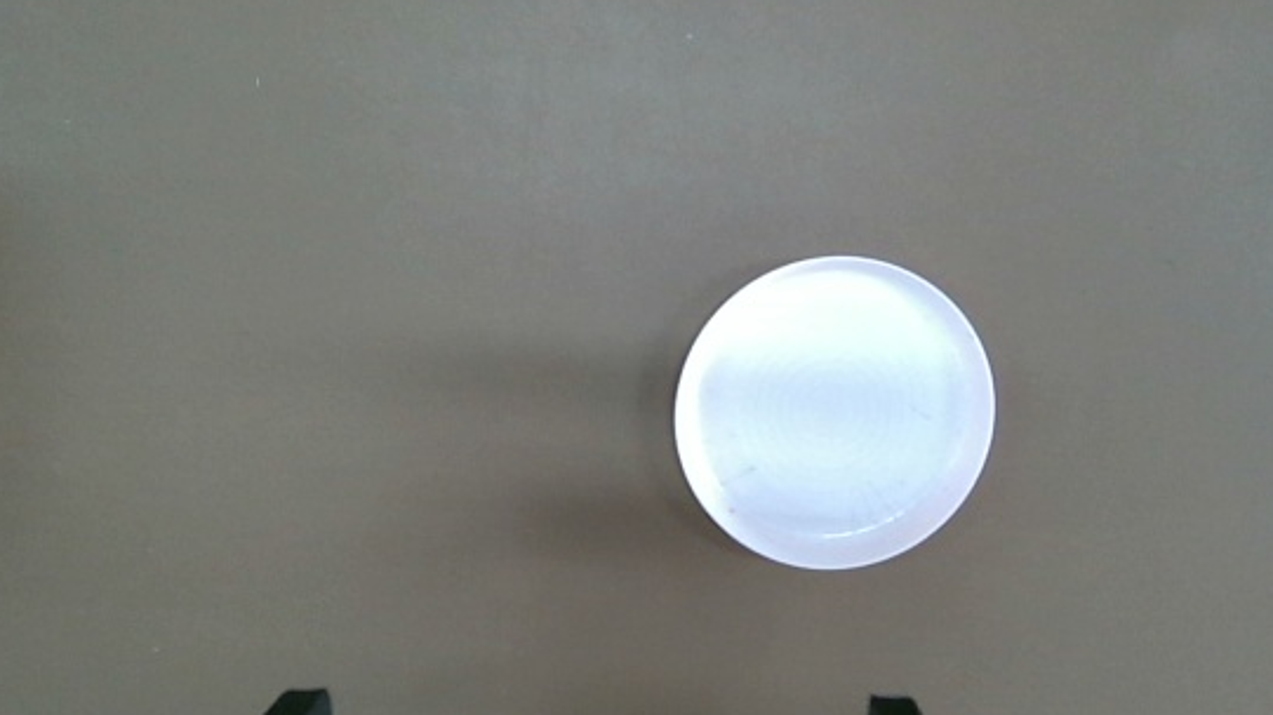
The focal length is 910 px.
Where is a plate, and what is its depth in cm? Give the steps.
Pixel: (834, 405)
Endpoints: (676, 412), (994, 412)
Apparent size = 994 − 676 = 318 px
True size ≈ 18.7 cm
Distance from the camera = focal length × true size / apparent size = 910 × 18.7 / 318 = 53.5 cm
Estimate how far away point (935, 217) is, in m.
0.525
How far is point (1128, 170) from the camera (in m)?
0.523
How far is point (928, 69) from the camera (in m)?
0.510
